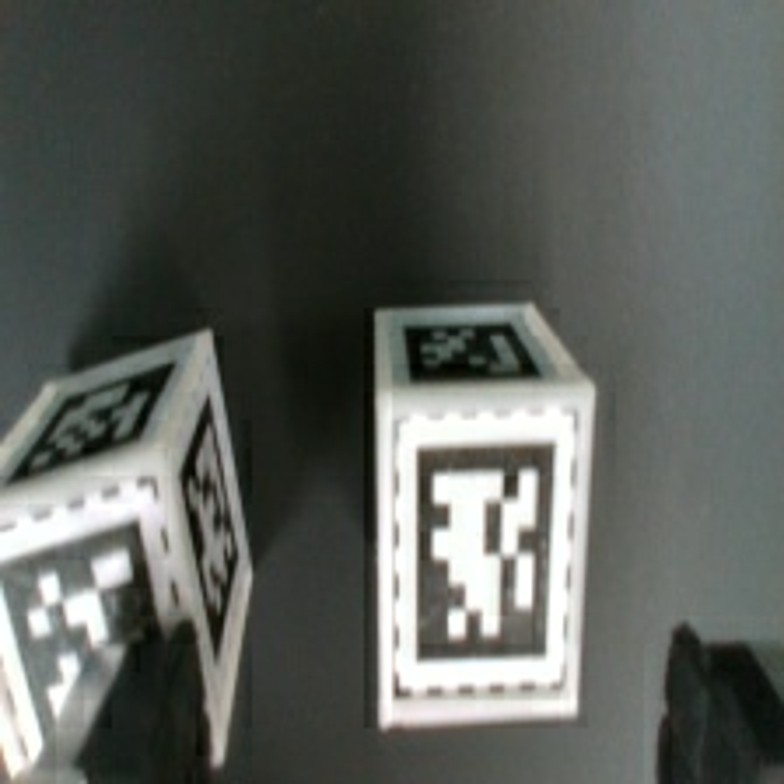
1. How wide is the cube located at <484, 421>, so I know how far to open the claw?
3.0 cm
